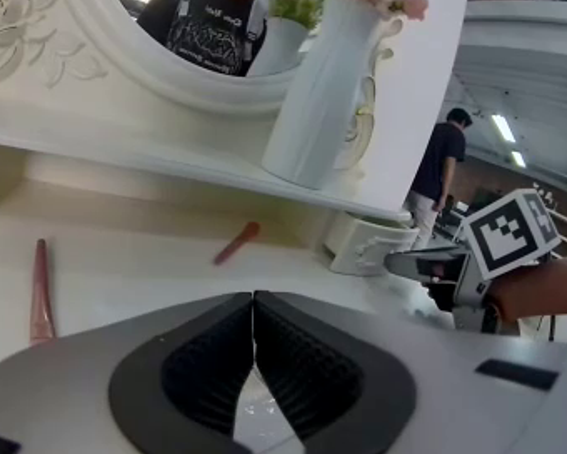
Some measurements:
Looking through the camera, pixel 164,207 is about 11.9 inches away.
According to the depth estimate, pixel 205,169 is 8.4 inches from the camera.
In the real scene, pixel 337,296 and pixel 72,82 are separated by 15.2 inches, point to point.
